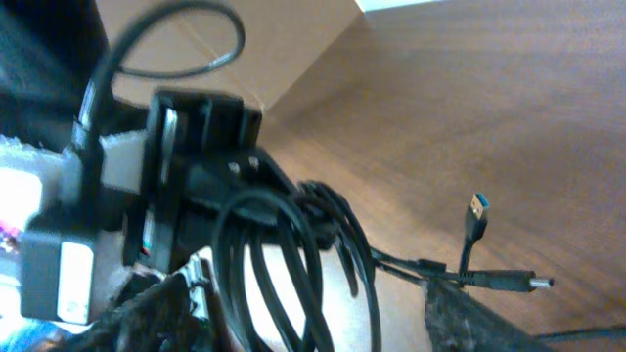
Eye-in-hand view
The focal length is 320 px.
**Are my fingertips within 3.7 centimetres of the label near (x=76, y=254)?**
No.

